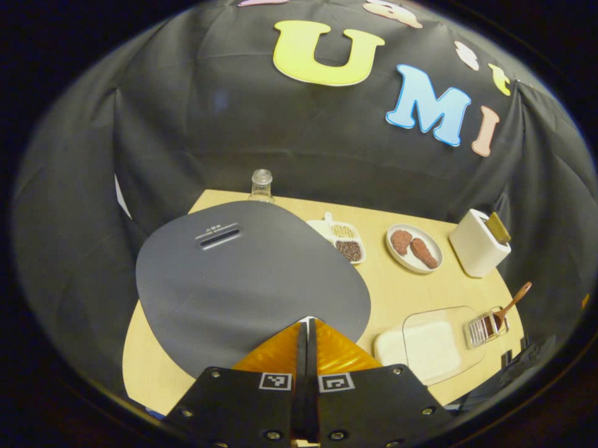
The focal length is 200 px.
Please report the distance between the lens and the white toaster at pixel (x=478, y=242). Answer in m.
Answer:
Looks like 0.471 m.
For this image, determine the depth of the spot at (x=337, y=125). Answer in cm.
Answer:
55.8 cm.
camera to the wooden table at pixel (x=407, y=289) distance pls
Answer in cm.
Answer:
It's roughly 44.9 cm from the lens.
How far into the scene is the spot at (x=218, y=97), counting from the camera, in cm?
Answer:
Its depth is about 46.2 cm.
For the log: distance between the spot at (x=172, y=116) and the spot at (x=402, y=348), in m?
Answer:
I get 0.971 m.
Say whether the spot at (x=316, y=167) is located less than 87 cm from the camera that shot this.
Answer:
Yes
